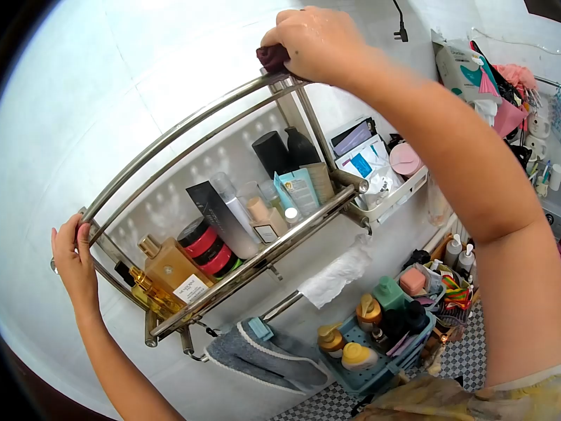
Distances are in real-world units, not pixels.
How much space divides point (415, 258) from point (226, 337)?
30.53 inches

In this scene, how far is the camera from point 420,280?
582 millimetres

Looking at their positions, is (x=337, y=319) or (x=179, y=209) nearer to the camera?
(x=179, y=209)

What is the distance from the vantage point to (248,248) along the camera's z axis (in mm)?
333

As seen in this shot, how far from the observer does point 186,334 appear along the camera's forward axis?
384 mm

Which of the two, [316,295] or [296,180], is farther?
[316,295]

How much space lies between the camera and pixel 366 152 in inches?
17.48

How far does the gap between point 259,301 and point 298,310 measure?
16.8cm

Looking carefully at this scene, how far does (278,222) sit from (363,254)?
186 mm

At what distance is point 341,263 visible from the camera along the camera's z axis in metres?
0.39

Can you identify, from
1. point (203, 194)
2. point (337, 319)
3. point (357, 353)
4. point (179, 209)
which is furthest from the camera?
point (337, 319)

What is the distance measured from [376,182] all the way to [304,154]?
149 mm

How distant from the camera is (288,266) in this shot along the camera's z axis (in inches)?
22.58

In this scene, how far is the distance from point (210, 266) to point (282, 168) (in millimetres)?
200

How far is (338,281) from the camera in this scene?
1.329 ft

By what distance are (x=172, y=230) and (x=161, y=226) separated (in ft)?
0.07

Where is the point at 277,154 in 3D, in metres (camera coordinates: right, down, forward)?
(-0.007, -0.096, 0.365)

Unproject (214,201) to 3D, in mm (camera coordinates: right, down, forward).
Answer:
(-87, -12, 272)

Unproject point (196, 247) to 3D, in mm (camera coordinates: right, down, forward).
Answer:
(-128, 54, 305)

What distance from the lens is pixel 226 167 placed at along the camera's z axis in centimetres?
38.6

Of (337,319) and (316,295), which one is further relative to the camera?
(337,319)

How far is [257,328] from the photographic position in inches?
13.84

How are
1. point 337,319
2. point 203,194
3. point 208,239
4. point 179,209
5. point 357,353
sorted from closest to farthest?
point 203,194, point 208,239, point 179,209, point 357,353, point 337,319
